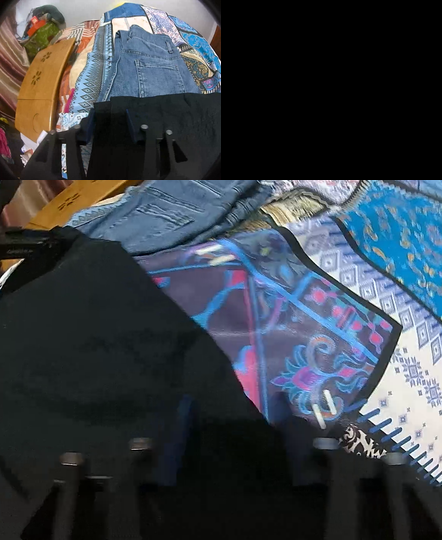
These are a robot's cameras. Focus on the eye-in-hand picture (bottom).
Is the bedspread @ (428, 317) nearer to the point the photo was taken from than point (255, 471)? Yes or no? no
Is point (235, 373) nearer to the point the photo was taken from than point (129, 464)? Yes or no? no
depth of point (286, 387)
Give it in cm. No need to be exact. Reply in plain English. Point (286, 387) is at a depth of 13 cm.
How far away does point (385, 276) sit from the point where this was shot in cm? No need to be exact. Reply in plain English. Point (385, 276) has a depth from the camera of 15 cm.
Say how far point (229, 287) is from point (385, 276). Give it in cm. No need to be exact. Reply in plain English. As the crow flies, point (229, 287) to point (385, 276) is 13 cm.
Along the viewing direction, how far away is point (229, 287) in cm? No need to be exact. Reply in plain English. From the viewpoint of this photo, point (229, 287) is 15 cm away.
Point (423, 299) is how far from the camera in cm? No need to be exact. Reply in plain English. From the lens, point (423, 299) is about 14 cm away.
